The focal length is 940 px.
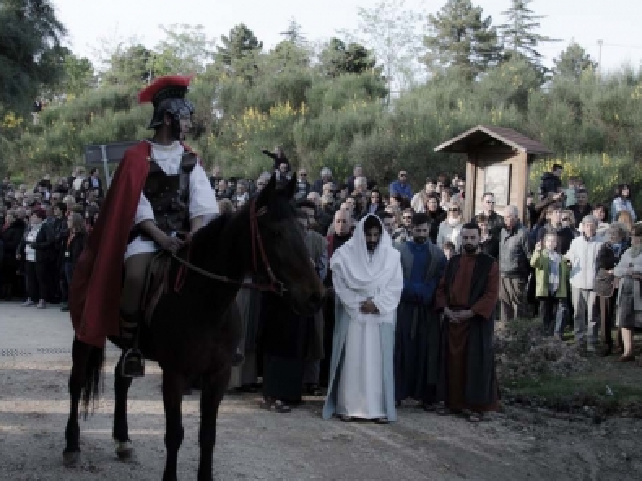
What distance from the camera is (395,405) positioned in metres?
10.1

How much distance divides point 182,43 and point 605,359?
46890mm

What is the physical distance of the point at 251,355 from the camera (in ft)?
33.8

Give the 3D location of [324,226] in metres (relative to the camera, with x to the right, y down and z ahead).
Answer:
(0.05, -0.23, 15.76)

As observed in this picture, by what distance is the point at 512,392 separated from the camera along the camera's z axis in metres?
11.0

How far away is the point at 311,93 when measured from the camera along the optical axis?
35.7m

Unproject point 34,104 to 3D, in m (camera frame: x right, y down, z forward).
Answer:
(-1.97, -0.94, 6.42)

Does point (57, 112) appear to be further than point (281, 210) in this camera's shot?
Yes

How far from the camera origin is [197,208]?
6775 millimetres

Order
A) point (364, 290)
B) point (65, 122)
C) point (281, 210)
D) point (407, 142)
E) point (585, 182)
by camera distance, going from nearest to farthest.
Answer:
point (281, 210), point (364, 290), point (585, 182), point (407, 142), point (65, 122)

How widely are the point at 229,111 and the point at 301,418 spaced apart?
29081 mm

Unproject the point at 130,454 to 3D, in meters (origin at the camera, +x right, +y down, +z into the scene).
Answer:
(-1.46, 1.64, 7.24)

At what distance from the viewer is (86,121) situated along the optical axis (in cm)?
4215

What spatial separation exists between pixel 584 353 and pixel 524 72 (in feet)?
72.1

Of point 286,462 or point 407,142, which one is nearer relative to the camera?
point 286,462

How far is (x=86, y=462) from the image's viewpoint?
707cm

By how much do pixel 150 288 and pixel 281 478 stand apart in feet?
6.09

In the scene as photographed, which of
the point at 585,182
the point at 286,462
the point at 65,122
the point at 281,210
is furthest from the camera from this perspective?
the point at 65,122

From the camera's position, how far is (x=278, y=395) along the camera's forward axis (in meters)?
9.73

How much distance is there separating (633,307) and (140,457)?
7156 mm

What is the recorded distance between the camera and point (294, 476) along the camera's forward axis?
720 centimetres

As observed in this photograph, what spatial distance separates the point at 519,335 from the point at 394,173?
14927mm

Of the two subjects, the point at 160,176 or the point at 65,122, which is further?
the point at 65,122
